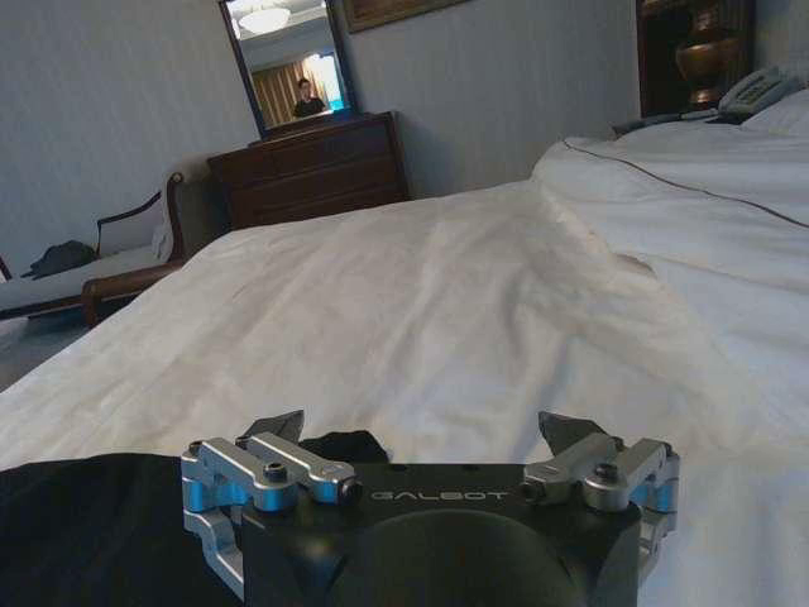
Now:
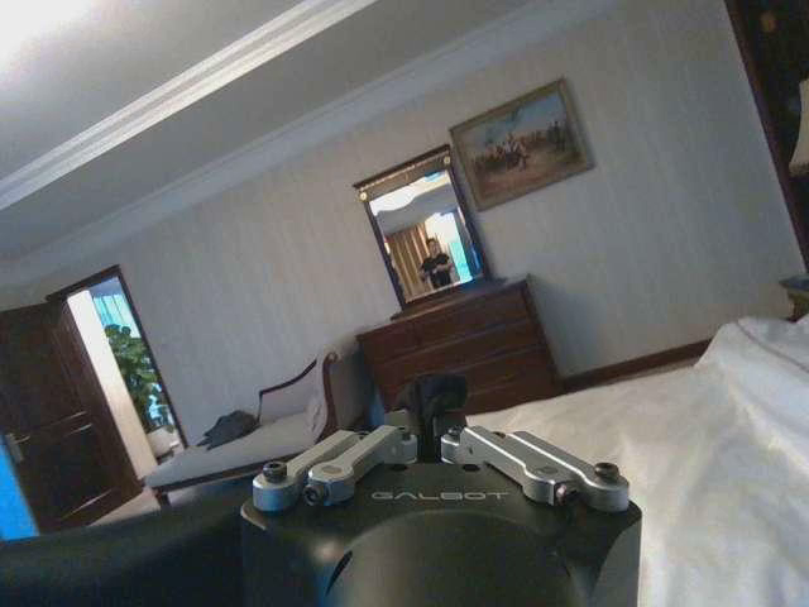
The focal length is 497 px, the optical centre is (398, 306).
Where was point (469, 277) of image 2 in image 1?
[336, 109]
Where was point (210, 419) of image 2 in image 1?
[38, 248]
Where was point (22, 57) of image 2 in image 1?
out of view
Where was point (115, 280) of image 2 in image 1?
out of view
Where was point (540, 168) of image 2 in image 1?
out of view
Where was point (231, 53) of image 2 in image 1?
out of view
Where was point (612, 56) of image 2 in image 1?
out of view
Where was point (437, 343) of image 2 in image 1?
[296, 173]
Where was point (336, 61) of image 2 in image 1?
out of view
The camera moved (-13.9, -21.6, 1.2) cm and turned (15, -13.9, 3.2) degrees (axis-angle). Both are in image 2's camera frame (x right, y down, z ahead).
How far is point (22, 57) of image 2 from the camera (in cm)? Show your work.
In image 1: out of view, so can't triangulate
Depth by eye ≈ 231.2 cm
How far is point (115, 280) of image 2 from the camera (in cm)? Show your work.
In image 1: out of view, so can't triangulate
Depth by eye ≈ 441.8 cm
